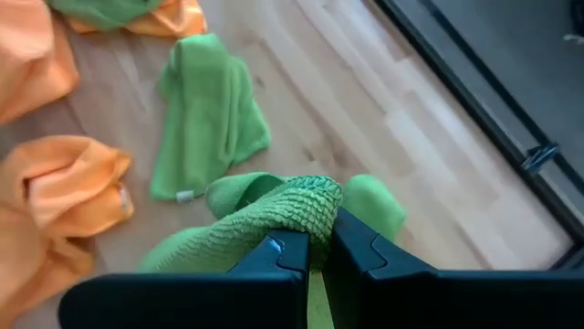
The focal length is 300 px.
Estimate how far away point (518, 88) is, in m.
1.63
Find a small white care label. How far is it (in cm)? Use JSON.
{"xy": [185, 196], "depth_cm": 39.3}
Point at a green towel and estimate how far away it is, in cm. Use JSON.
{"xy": [108, 14], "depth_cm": 43.5}
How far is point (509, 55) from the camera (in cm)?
169.5
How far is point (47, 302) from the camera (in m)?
0.35
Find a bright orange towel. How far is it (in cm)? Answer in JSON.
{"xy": [177, 21], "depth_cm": 47.5}
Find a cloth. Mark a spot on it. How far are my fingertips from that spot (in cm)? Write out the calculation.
Where the fingertips would meet: at (318, 213), depth ≈ 10.9 cm
Cloth: at (215, 128), depth ≈ 42.3 cm
Forward = object depth - fingertip depth = 42.3 - 10.9 = 31.4 cm
Right of the fingertips ≈ -11.6 cm
Down from the fingertips ≈ -6.7 cm
Straight-line distance = sqrt(forward^2 + right^2 + down^2) = sqrt(31.4^2 + (-11.6)^2 + (-6.7)^2) = 34.1 cm
